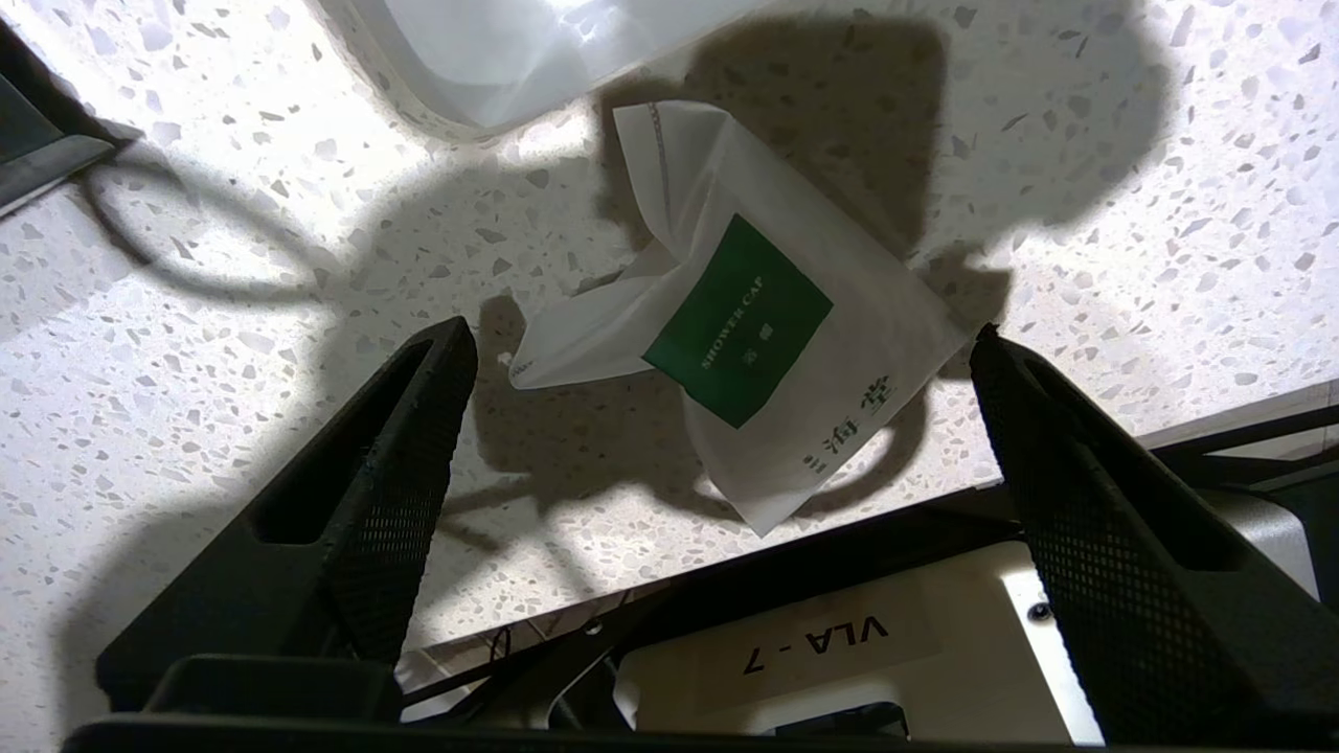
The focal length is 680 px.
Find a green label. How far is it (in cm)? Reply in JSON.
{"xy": [738, 315], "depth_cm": 11.3}
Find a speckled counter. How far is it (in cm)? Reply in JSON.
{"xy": [210, 315], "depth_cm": 15.2}
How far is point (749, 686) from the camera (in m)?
0.28
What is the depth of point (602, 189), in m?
0.14
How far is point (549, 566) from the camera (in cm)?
19.9
